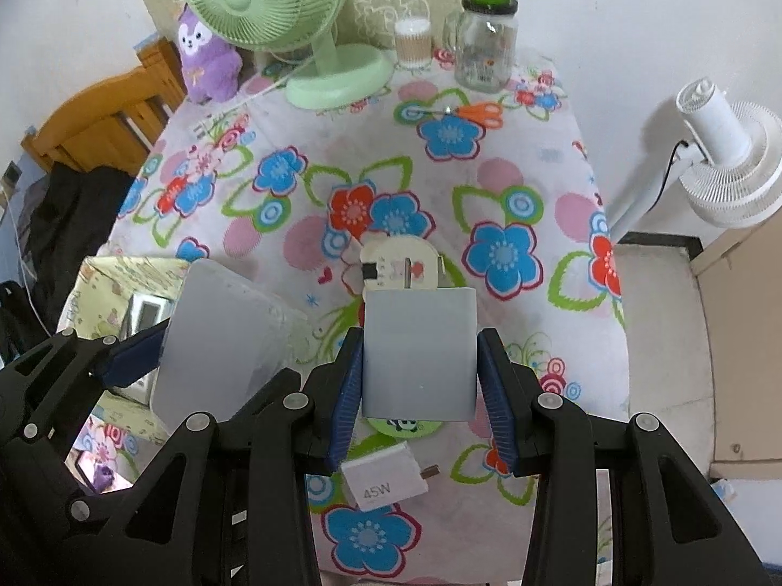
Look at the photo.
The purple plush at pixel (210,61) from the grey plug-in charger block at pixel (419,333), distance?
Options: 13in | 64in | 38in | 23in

23in

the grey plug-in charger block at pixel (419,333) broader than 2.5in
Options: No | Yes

No

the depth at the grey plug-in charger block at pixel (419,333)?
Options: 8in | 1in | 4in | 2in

4in

